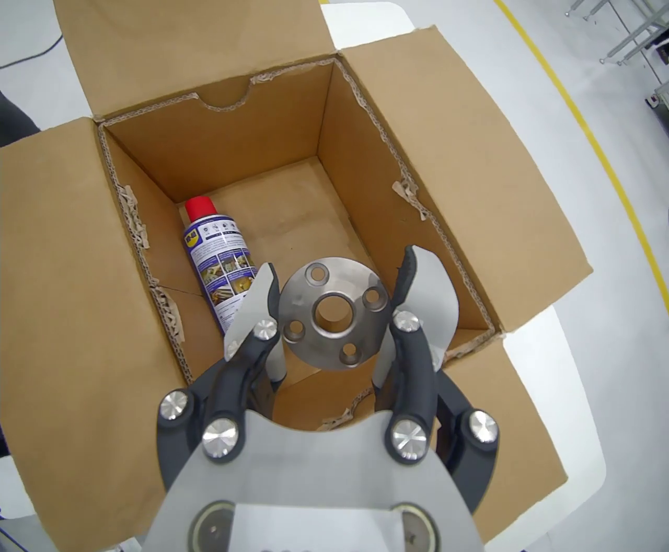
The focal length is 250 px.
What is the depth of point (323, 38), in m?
0.235
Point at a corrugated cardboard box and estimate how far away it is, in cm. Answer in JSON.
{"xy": [366, 152], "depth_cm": 26.4}
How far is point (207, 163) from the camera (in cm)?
29.9
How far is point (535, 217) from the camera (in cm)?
22.0
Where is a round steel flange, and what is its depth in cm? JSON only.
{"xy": [340, 344], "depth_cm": 11.0}
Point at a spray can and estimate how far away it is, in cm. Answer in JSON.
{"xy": [217, 248], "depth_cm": 27.4}
